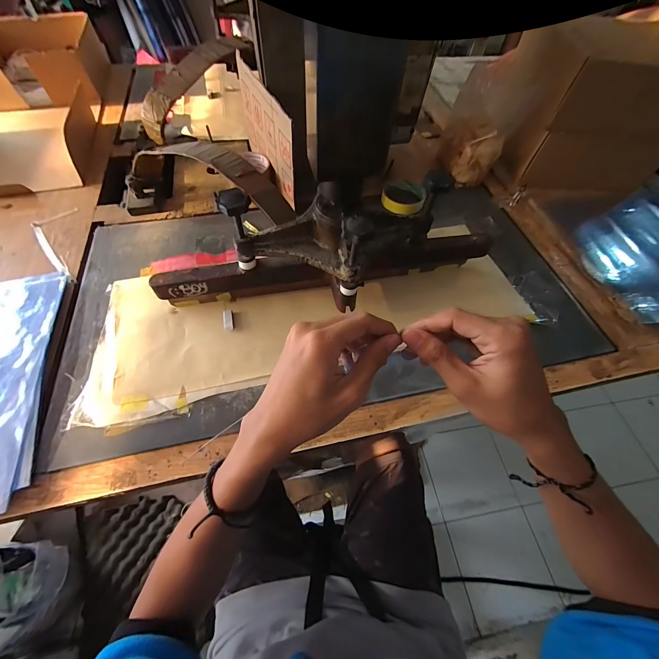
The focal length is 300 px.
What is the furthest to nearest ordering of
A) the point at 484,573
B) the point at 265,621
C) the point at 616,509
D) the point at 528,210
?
the point at 484,573, the point at 528,210, the point at 265,621, the point at 616,509

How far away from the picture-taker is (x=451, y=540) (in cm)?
104.5

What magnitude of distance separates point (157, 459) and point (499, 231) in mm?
636

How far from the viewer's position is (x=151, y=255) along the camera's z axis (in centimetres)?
48.7

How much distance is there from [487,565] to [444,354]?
115.5 centimetres

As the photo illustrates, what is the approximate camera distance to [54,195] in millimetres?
571

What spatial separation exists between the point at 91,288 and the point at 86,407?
0.196 metres

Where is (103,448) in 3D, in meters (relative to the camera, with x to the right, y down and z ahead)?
(-0.253, 0.134, 0.334)

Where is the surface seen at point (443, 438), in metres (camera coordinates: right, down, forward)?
(0.440, 0.422, 1.153)

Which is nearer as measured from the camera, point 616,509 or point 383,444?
point 616,509

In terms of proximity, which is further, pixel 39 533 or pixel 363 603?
pixel 39 533

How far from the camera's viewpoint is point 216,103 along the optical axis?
0.774 m

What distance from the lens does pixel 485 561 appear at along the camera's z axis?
98.5 cm

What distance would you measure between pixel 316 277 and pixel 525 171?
503 millimetres

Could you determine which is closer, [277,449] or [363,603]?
[277,449]

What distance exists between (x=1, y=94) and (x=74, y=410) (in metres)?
0.866

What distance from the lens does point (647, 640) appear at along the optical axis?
23.7cm

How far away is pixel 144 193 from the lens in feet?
1.790

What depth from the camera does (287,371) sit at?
0.218 metres

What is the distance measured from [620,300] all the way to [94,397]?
75.7 centimetres

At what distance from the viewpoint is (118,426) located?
0.345m

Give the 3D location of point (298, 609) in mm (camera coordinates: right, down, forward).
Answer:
(-43, 395, 422)

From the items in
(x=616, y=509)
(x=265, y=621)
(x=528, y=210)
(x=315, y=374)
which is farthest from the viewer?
(x=528, y=210)
